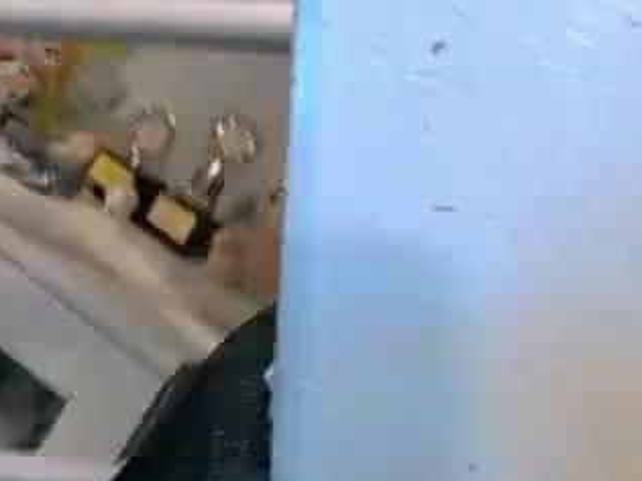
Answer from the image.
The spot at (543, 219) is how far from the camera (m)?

0.075 m.

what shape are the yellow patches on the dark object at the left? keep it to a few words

roughly rectangular

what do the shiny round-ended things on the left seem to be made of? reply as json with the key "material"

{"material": "metal"}

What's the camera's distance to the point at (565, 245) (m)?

0.075 m.

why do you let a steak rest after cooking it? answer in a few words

so it keeps its juices

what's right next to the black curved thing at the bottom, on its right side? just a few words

the big pale blue surface

